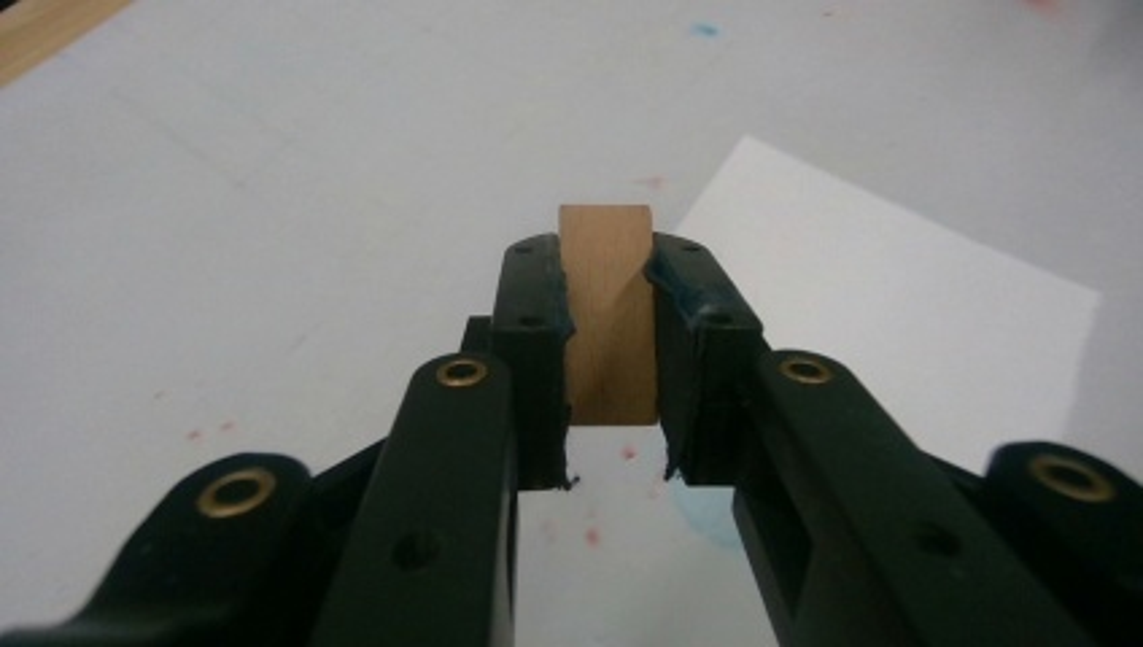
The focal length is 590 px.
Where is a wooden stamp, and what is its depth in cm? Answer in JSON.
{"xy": [607, 308], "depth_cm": 10.6}
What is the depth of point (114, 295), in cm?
23.8
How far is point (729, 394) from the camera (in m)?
0.085
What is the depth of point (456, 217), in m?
0.245
